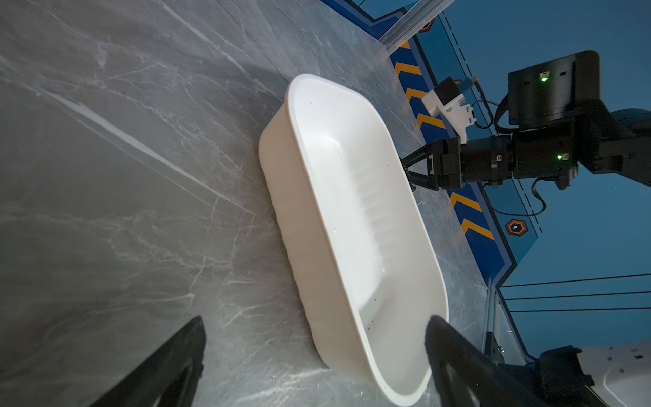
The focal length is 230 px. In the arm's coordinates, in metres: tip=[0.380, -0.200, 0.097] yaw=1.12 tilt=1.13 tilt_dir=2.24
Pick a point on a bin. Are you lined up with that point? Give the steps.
Bin: pixel (352, 211)
Where the gripper would land if lowered vertically: (231, 332)
Gap right in the picture: about 0.131 m
Gap up in the picture: about 0.121 m
Picture right, in the arm's axes = (cos(yaw), sin(yaw)) = (cos(1.12), sin(1.12)) = (0.436, 0.900)
Picture up, in the arm's axes = (-sin(yaw), cos(yaw)) = (-0.900, 0.436)
Move = gap right * picture right + gap up * picture up = 0.131 * (0.436, 0.900) + 0.121 * (-0.900, 0.436) = (-0.052, 0.171) m
Goal = tip + move = (0.380, -0.200) + (-0.052, 0.171) = (0.328, -0.029) m
Distance to move = sqrt((-0.052)^2 + 0.171^2) = 0.179 m
Lined up (within 0.02 m)? 0.179 >= 0.02, so no
